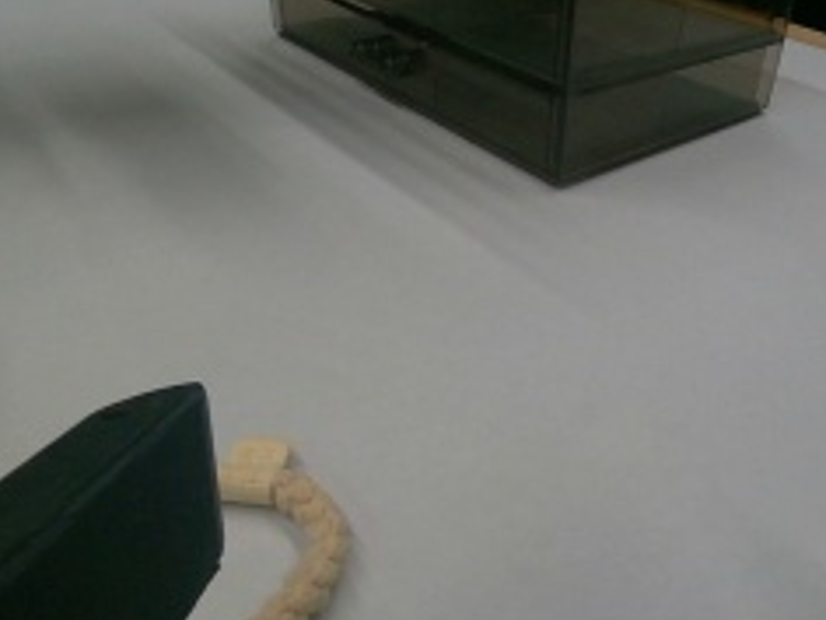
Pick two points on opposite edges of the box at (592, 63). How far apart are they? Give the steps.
Actual size ~ 21.3 cm
Opposite edges: (330, 63), (775, 63)
Apparent size = 775 - 330 = 445 px
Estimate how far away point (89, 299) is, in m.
0.224
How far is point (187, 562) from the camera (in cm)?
8.0
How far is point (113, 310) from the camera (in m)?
0.220
